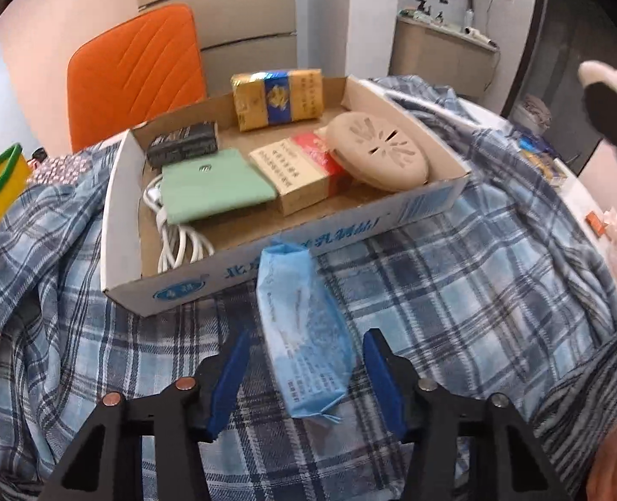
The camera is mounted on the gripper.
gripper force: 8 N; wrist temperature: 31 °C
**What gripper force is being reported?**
The gripper force is 8 N.

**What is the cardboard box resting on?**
A blue plaid cloth

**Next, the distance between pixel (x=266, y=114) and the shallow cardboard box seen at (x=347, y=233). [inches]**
6.2 in

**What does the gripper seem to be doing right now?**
Reaching for a blue packet

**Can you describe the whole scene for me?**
A two-fingered gripper is open around a blue packet on a blue plaid cloth. Behind it is an open cardboard box holding a few small packages, a green pouch, a white cable and a round beige item. An orange chair and some furniture are in the background.

